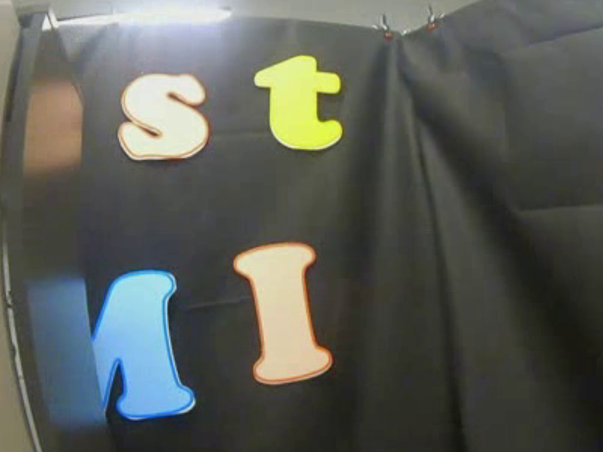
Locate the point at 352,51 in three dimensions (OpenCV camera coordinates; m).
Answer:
(0.117, -0.509, 1.155)

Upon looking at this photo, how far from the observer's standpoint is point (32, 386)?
0.34 metres

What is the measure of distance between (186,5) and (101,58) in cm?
29.9

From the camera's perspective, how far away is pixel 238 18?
1.09 meters

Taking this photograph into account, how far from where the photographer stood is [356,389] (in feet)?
3.04

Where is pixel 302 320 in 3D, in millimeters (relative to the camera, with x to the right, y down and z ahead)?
(1, 210, 936)

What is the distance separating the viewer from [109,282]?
826 millimetres

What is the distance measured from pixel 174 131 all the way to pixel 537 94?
69.6 centimetres

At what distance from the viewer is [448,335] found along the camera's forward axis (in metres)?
0.87

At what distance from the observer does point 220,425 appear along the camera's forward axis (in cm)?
83.6

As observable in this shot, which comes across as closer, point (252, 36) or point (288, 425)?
point (288, 425)

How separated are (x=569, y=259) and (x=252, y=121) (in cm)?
70.3

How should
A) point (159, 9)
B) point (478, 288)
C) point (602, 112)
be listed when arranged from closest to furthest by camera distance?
point (602, 112), point (478, 288), point (159, 9)

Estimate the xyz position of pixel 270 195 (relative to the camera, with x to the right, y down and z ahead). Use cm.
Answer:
(-6.4, -7.4, 99.7)

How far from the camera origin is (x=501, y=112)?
0.84 meters

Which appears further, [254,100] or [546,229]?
[254,100]

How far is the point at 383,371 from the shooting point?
0.92 metres

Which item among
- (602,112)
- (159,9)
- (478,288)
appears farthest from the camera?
(159,9)

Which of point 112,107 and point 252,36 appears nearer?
point 112,107

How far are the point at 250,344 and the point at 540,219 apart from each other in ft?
1.94

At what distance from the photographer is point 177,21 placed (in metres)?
1.01

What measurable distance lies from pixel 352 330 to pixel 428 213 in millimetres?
318

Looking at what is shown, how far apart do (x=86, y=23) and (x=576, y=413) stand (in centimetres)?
129.3
